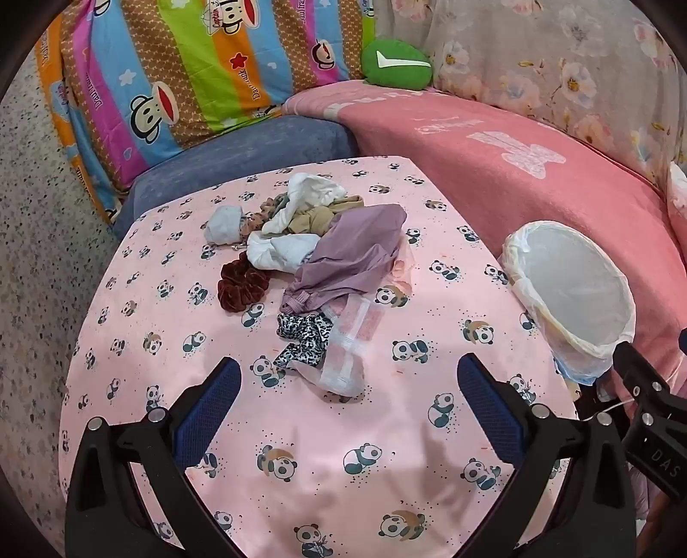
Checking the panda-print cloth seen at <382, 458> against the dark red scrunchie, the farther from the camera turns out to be the dark red scrunchie.
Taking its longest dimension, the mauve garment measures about 12.2 centimetres.
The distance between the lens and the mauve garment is 24.3 centimetres.
